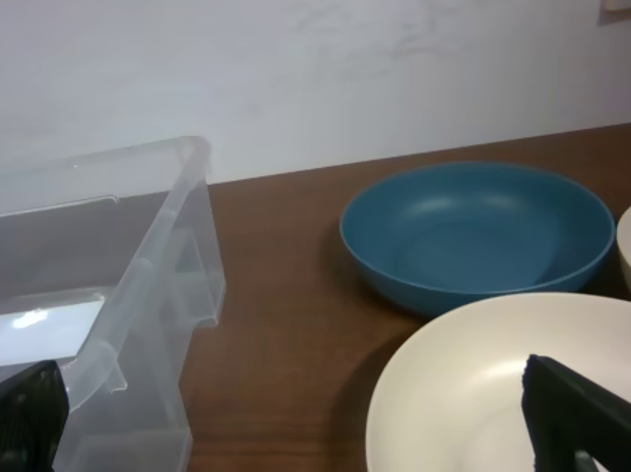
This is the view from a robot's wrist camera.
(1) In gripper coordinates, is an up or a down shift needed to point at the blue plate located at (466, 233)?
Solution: down
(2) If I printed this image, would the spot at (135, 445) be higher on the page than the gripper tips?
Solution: no
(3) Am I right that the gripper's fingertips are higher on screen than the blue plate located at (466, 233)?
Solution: no
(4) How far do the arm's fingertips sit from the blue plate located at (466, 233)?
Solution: 0.370 m
